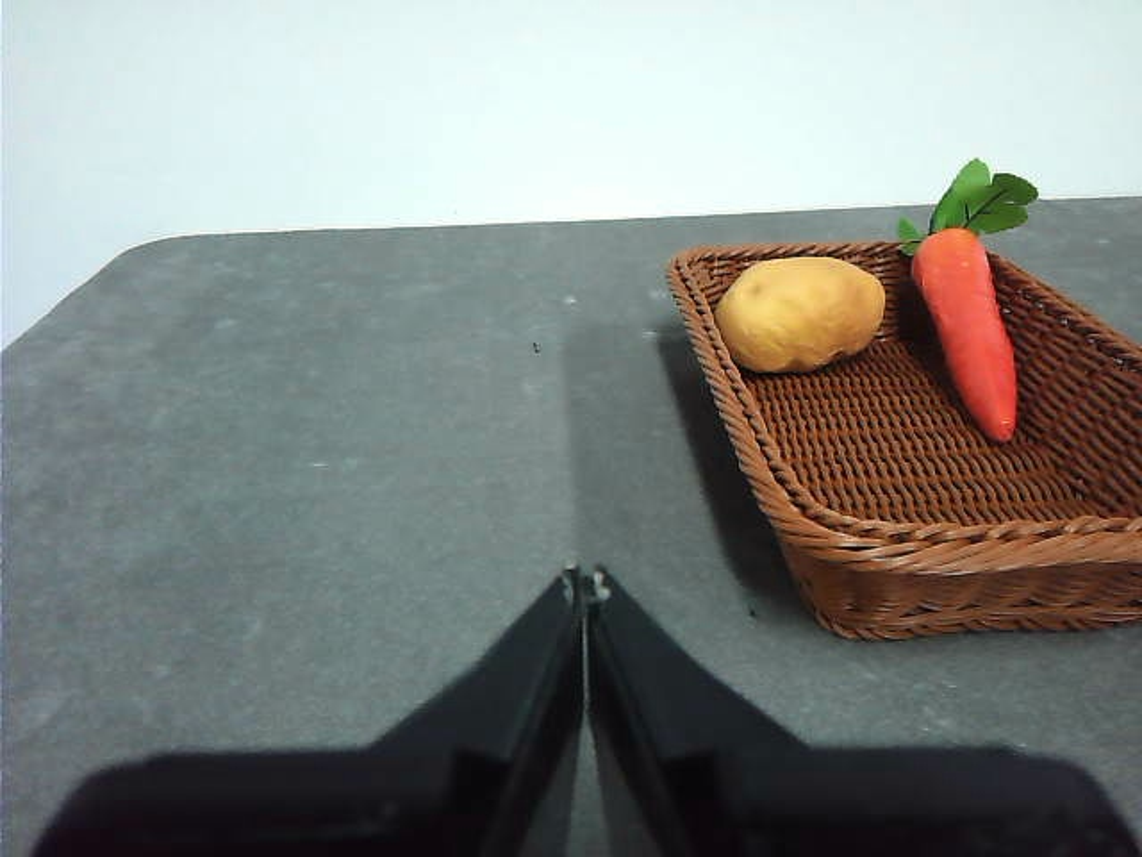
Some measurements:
1. A person stands in front of the camera, facing it. Which of their hands, right or left, is nearer to the potato?
left
2. Measuring x from the photo's centre, increasing to the right, is the brown wicker basket located at (x=918, y=525)'s horizontal error positive or negative?
positive
